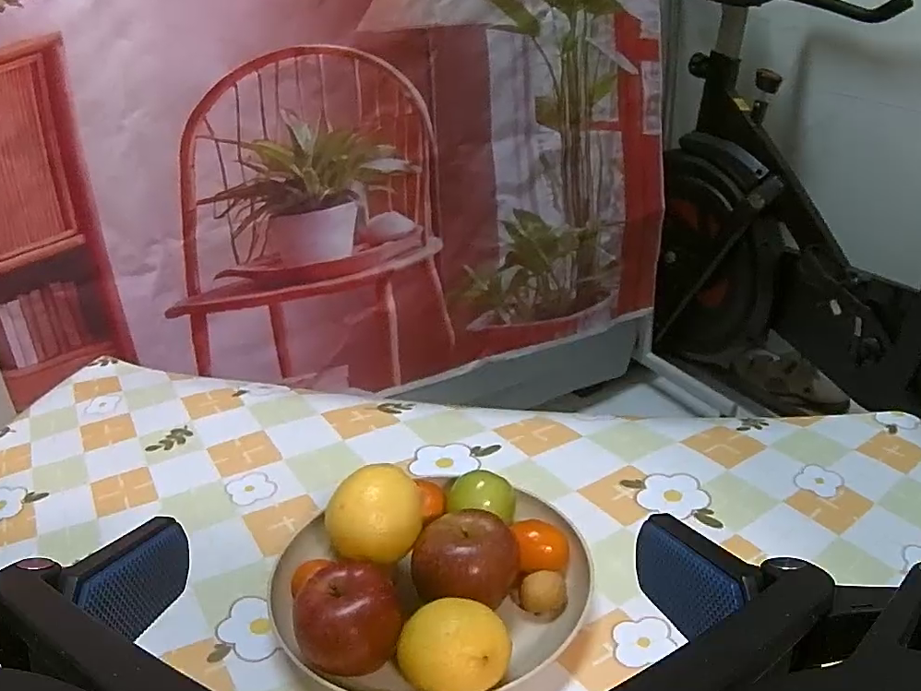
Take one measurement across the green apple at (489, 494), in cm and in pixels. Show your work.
Actual size ≈ 4.3 cm
Edges: (449, 488), (515, 499)
Size in the image = sqrt((515 - 449)^2 + (499 - 488)^2) = 67 px
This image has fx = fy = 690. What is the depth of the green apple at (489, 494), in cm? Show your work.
Depth = focal length * actual size / size in the image = 690 * 4.3 / 67 = 44.3 cm
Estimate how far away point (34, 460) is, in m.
0.589
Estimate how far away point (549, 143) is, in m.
1.162
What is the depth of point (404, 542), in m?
0.384
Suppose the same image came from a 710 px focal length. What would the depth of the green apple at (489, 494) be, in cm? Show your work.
Depth = focal length * actual size / size in the image = 710 * 4.3 / 67 = 45.6 cm
